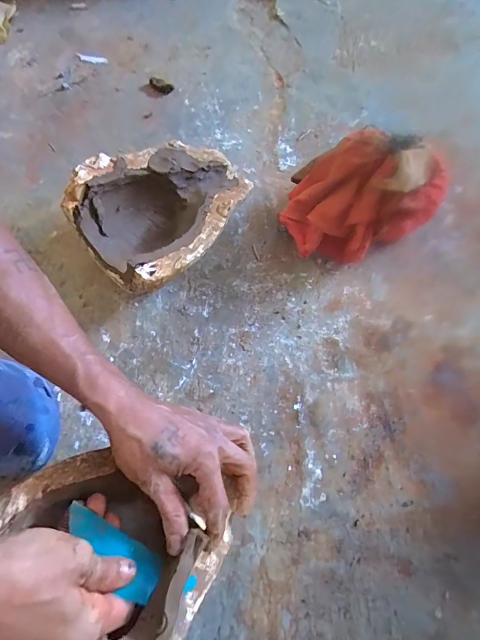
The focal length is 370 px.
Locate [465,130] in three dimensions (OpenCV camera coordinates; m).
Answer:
(0.378, -0.318, 0.620)

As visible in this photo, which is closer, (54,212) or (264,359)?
(264,359)

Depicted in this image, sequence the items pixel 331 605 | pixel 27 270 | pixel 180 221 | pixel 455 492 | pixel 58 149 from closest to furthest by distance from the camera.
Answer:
pixel 27 270, pixel 331 605, pixel 455 492, pixel 180 221, pixel 58 149

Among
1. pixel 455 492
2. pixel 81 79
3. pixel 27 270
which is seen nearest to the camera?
pixel 27 270

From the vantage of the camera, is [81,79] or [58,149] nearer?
[58,149]

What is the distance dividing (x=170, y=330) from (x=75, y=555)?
10.79 inches

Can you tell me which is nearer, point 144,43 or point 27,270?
point 27,270

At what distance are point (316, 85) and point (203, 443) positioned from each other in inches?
26.68

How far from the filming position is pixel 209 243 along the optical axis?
0.446m

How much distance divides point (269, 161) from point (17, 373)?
0.483 meters

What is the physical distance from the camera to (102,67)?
672mm

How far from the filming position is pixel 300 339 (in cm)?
48.6

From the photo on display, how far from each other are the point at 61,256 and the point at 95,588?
0.419m

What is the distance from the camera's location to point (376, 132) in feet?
1.542

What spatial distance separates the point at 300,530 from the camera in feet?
1.317

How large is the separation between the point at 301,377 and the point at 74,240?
378 mm

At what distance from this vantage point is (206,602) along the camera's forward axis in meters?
0.373

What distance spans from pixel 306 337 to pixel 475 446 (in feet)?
0.765

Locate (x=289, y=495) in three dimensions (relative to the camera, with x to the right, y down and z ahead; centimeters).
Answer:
(5.6, 19.7, 41.5)

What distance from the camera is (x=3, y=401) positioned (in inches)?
15.77

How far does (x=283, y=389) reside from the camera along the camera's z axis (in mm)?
463

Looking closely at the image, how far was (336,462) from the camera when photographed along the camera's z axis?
427mm

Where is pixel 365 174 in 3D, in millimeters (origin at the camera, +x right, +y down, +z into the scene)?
(152, -176, 447)
